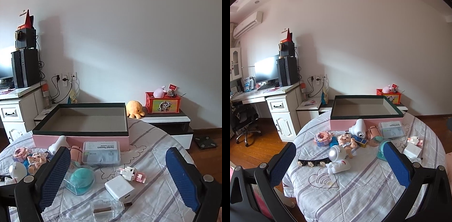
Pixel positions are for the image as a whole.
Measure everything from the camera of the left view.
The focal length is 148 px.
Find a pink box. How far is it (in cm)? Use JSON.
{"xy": [82, 140], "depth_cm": 37.6}
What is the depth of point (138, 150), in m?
0.39
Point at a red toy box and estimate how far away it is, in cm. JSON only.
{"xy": [162, 104], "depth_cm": 137.6}
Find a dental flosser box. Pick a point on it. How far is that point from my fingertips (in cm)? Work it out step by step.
Where the fingertips would meet: pixel (118, 151), depth ≈ 12.9 cm
Dental flosser box: pixel (101, 153), depth ≈ 33.1 cm
Forward = object depth − fingertip depth = 33.1 − 12.9 = 20.2 cm
Right of the fingertips ≈ -3.7 cm
Down from the fingertips ≈ 6.2 cm
Total distance = √(forward² + right² + down²) = √(20.2² + (-3.7)² + 6.2²) = 21.5 cm
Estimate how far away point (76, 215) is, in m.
0.20
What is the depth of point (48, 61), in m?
1.43
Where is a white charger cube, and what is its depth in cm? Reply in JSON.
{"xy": [119, 187], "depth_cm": 25.2}
